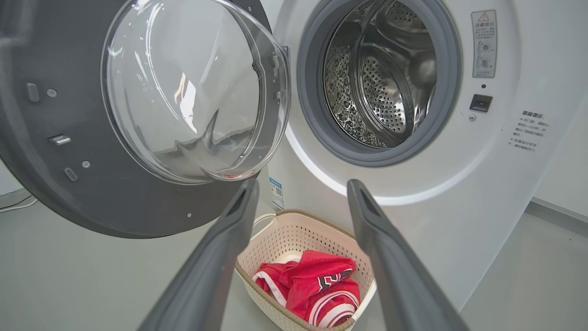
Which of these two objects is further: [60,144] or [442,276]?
[442,276]

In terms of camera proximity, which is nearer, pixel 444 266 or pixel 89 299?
pixel 444 266

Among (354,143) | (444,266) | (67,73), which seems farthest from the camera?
(354,143)

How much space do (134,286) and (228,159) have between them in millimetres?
500

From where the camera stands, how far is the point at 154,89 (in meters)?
0.25

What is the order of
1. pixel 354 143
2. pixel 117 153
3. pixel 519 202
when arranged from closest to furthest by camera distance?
pixel 117 153, pixel 519 202, pixel 354 143

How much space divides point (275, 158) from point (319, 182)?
166 millimetres

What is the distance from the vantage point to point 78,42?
200mm

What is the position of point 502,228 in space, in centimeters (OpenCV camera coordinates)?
(30.0, 7.2, 31.7)

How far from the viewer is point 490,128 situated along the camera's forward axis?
29.3 centimetres

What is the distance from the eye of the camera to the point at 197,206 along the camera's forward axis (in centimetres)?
36.9

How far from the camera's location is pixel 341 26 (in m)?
0.49

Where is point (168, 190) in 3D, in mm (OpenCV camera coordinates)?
(-175, 16, 315)

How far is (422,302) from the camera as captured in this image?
0.06 m

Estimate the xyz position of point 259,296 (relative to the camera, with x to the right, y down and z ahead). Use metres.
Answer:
(-0.068, 0.230, 0.441)

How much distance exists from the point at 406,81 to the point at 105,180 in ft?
2.48

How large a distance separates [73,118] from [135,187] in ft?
0.31

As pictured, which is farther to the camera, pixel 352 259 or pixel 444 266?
pixel 352 259

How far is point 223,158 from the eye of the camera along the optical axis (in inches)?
12.79

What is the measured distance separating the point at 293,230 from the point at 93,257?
0.60 m

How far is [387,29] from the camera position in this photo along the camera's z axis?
664mm

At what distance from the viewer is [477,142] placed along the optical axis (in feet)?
1.02

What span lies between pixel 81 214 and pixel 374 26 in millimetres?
837
